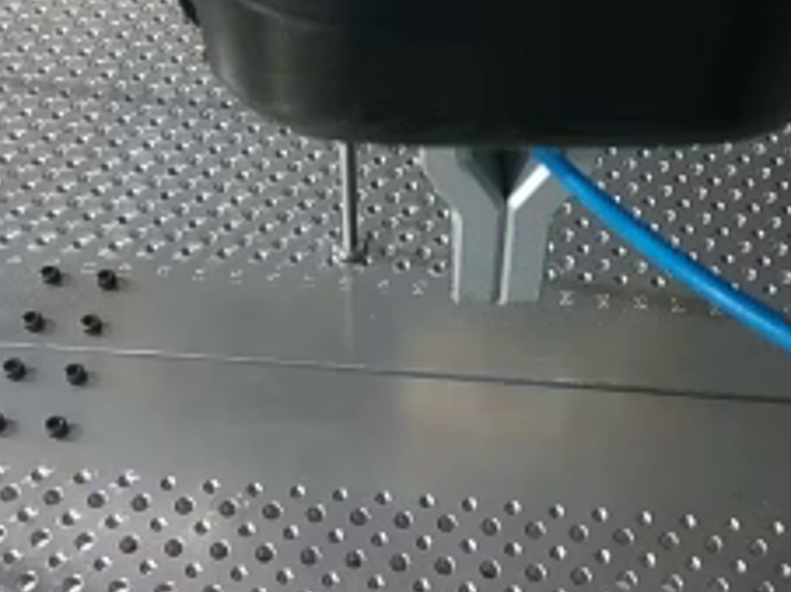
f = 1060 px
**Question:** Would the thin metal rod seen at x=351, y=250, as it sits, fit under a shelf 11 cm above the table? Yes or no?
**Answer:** Yes

